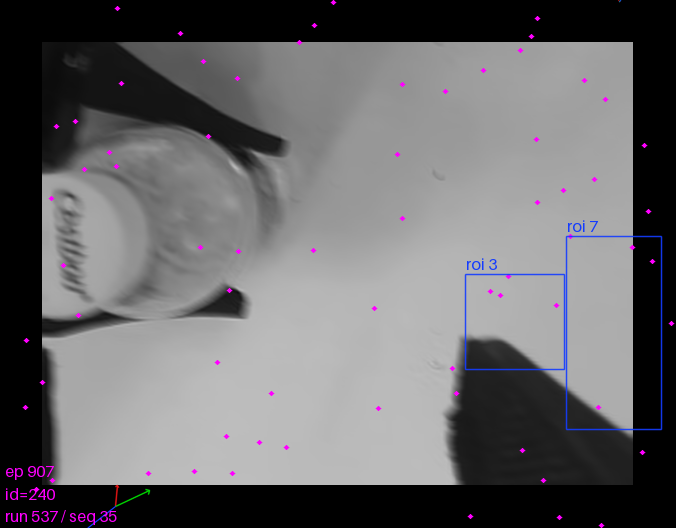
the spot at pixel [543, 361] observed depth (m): 0.33
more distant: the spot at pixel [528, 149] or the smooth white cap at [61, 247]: spot at pixel [528, 149]
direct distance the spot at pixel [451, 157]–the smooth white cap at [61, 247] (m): 0.20
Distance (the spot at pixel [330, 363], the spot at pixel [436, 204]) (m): 0.08
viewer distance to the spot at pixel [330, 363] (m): 0.34
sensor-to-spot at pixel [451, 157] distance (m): 0.32
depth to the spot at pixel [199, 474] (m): 0.35
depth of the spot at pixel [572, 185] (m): 0.32
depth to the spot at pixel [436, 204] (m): 0.33
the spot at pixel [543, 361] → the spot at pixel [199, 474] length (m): 0.16
